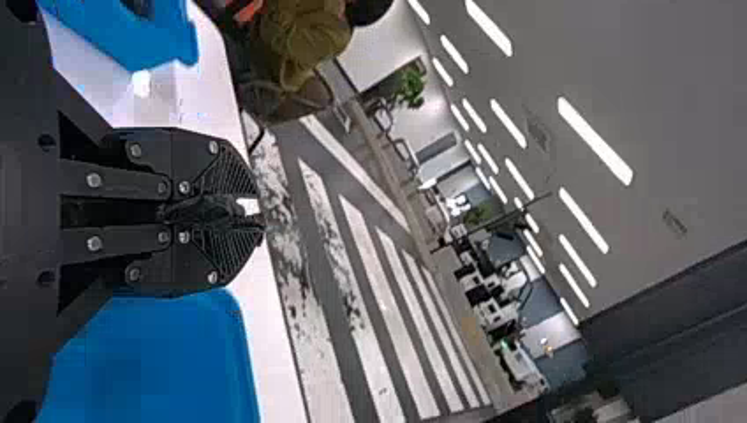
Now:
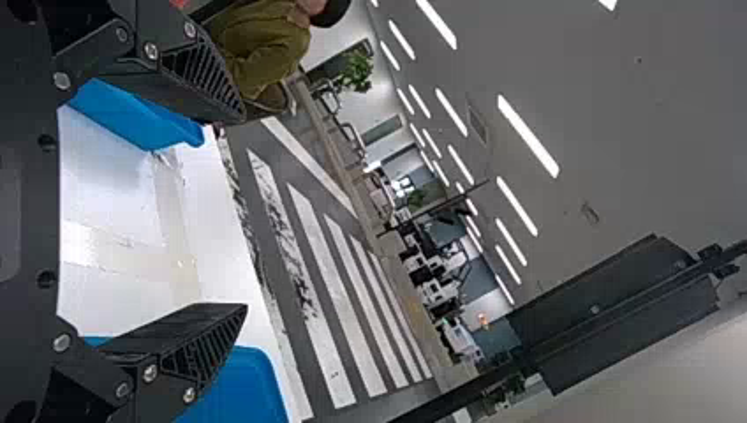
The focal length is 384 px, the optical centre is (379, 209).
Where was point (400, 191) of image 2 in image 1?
[456, 209]
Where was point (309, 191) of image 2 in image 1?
[361, 204]
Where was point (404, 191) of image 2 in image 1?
[460, 209]
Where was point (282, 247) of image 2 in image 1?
[331, 255]
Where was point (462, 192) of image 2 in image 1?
[521, 207]
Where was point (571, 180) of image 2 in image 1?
[647, 186]
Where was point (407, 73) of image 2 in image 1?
[461, 87]
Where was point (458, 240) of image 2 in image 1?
[518, 260]
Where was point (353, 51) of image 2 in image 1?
[405, 69]
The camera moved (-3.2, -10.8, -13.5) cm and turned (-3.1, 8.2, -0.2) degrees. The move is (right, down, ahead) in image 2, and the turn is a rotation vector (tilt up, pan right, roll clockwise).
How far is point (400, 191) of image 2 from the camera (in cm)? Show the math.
Match in image 1: (456, 209)
Lens distortion: small
Corrected for the turn = (456, 209) rotated by (3.1, -8.2, 0.2) degrees = (400, 189)
Disparity in y = 189 - 191 = -2 px, too small to triangulate
Depth ≈ 727.2 cm
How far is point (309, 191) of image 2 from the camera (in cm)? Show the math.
Match in image 1: (361, 204)
Lens distortion: small
Corrected for the turn = (361, 204) rotated by (3.1, -8.2, 0.2) degrees = (305, 183)
Disparity in y = 183 - 191 = -8 px, too small to triangulate
Depth ≈ 484.6 cm
